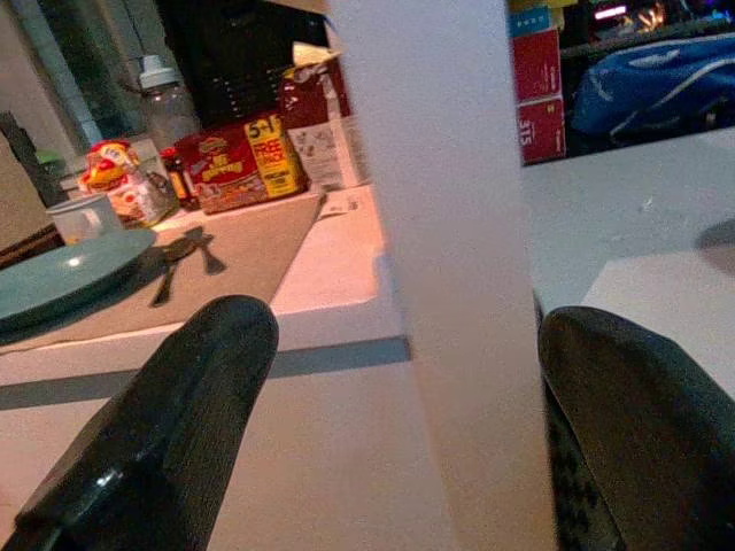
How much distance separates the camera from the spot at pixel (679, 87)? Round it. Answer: Approximately 80 cm.
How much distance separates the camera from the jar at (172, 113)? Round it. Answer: Approximately 79 cm.
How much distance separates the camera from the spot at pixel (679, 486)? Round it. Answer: Approximately 6 cm.
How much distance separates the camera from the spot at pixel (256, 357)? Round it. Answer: Approximately 9 cm.
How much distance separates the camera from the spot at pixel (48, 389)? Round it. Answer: Approximately 43 cm.
